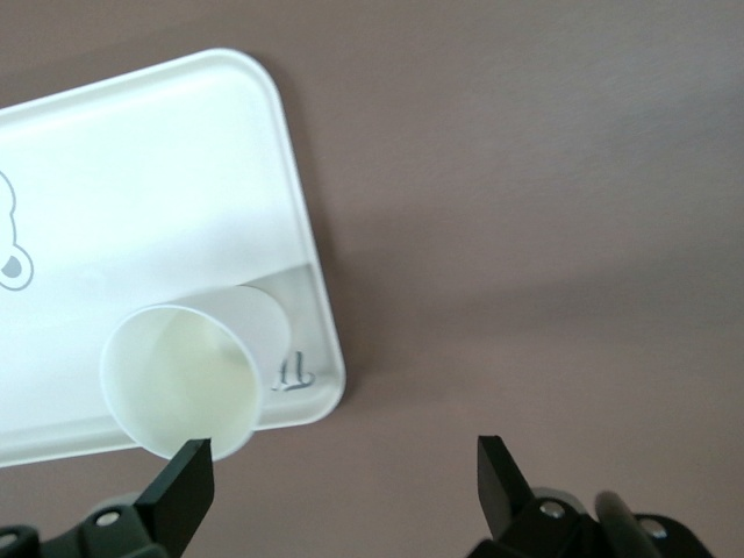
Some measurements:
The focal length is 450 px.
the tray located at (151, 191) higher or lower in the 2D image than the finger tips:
higher
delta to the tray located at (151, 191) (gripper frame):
left by 12.1 cm, then up by 10.1 cm, then forward by 11.6 cm
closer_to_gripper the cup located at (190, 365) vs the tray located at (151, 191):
the cup
